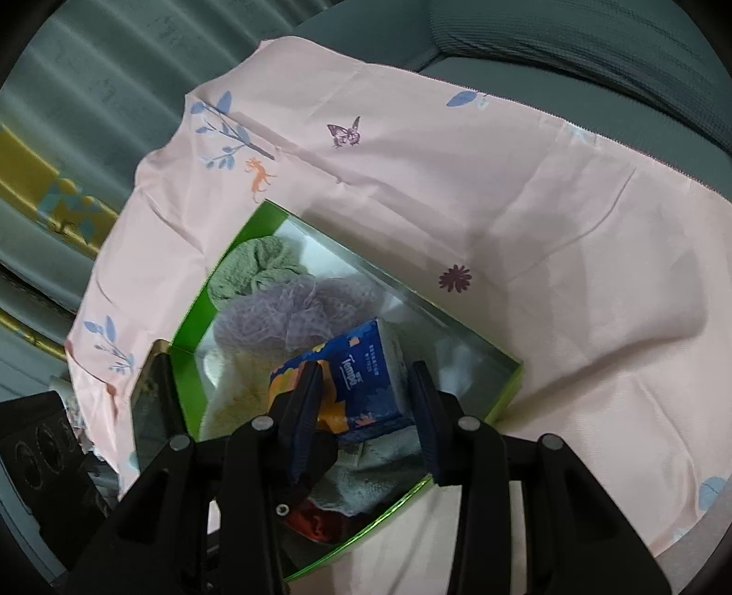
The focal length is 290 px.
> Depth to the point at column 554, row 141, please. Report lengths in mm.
220
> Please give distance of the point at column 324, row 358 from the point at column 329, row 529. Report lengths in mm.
108
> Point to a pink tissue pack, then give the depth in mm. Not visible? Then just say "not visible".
not visible
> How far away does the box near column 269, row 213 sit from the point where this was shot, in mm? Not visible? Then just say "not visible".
275
